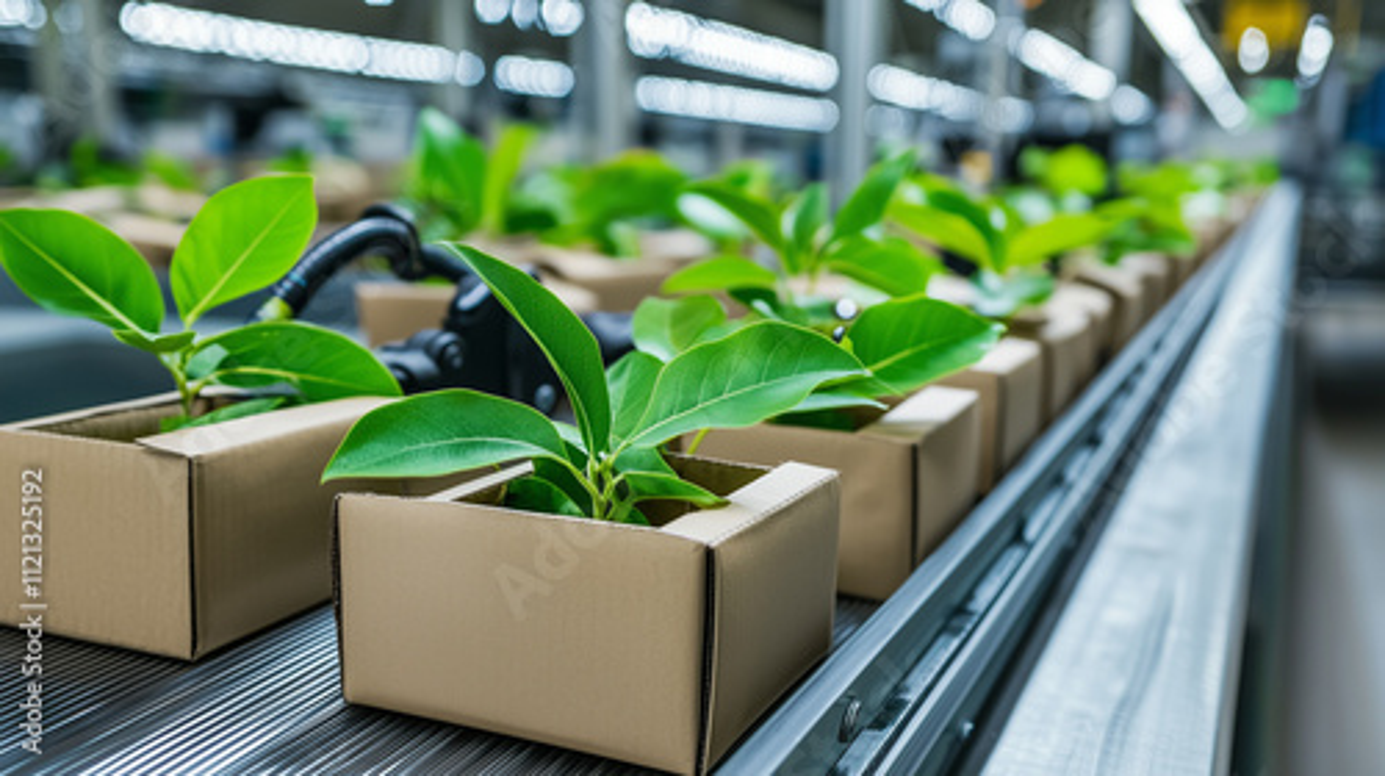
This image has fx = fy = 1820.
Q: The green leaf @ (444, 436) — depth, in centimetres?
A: 75.4 centimetres or so.
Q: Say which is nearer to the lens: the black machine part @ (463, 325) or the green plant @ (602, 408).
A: Going with the green plant.
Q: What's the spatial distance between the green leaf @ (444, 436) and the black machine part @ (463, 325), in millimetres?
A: 331 millimetres
